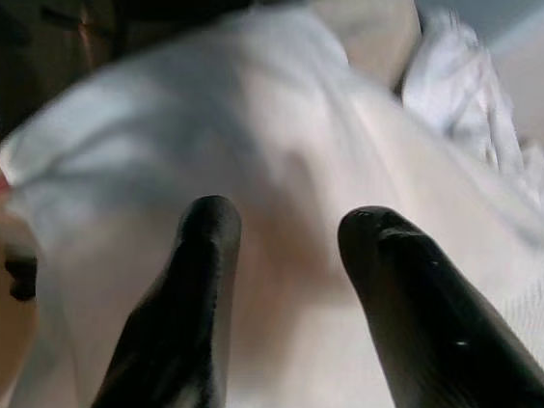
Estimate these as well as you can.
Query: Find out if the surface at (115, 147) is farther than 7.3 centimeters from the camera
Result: yes
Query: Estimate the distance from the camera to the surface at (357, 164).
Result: 14.7 centimeters
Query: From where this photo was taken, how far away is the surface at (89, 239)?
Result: 13.7 centimeters
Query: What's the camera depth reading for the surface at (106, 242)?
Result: 13.6 centimeters
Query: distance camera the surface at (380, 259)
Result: 8.0 centimeters
